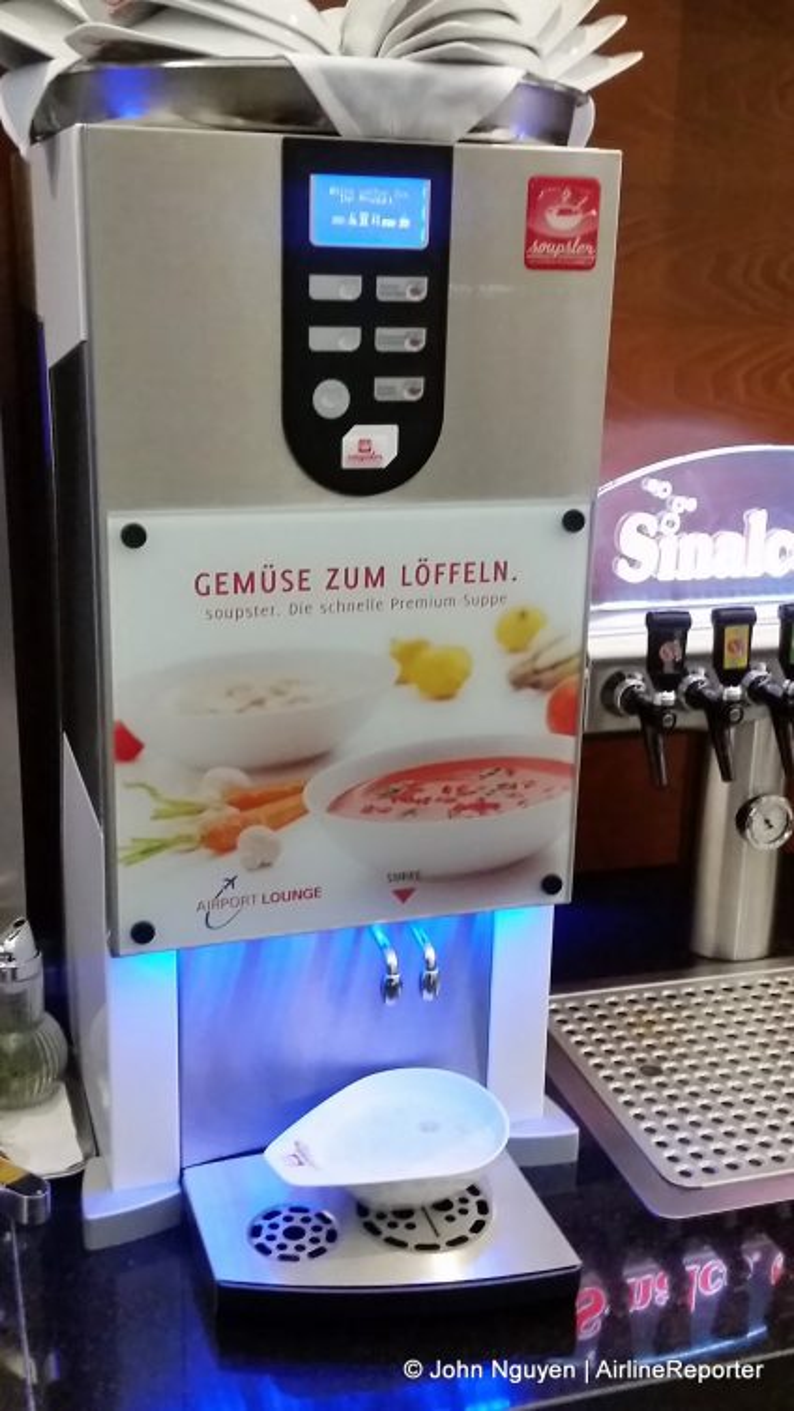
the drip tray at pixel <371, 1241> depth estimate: 4.9 ft.
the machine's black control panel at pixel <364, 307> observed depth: 4.6 ft.
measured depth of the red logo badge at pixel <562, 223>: 4.7 ft.
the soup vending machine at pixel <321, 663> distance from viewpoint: 4.8 ft.
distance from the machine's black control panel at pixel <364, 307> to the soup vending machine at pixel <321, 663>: 0.8 ft.
